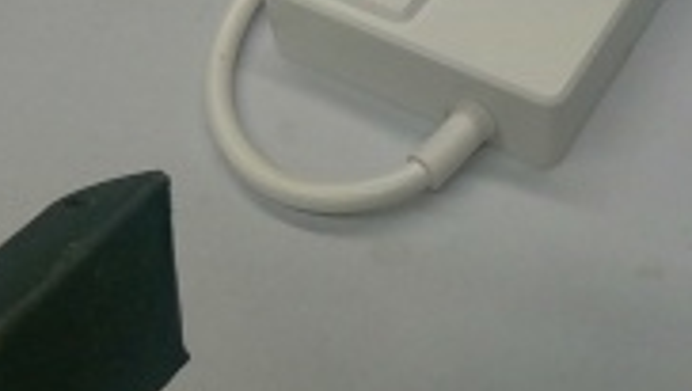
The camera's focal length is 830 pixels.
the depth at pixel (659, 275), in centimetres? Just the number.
17.8
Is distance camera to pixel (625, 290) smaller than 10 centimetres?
no
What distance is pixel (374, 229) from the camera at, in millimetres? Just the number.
195
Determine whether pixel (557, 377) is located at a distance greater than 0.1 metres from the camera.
yes
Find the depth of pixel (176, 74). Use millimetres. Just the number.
232
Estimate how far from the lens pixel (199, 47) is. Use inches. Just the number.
9.3
